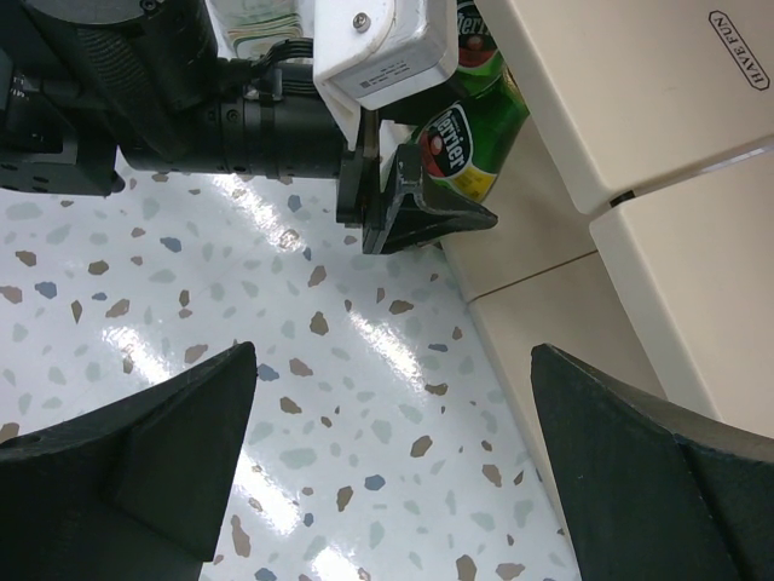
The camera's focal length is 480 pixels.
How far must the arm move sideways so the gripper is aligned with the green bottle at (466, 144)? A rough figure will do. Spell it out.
Right: four centimetres.
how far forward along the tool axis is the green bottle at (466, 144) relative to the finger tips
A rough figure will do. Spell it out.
Fifteen centimetres.
